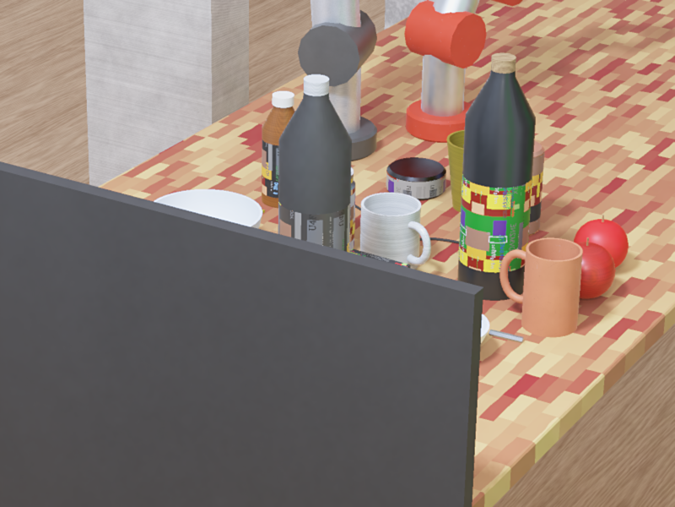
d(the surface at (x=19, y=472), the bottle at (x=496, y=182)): 0.68 m
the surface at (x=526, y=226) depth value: 2.61 m
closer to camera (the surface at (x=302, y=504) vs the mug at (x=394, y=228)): the surface at (x=302, y=504)
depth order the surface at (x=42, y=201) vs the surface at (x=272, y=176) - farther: the surface at (x=272, y=176)
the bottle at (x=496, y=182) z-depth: 2.57 m
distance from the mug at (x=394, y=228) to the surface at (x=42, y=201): 0.55 m
